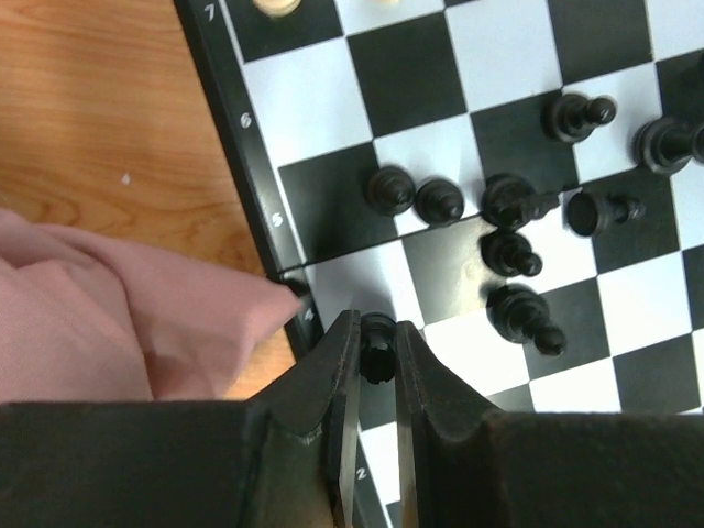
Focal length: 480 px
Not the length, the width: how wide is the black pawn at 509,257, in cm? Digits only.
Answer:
1.4
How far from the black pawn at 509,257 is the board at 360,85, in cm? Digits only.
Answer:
7.1
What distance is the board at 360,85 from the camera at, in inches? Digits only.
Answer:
5.8
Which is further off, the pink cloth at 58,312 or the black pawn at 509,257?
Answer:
black pawn
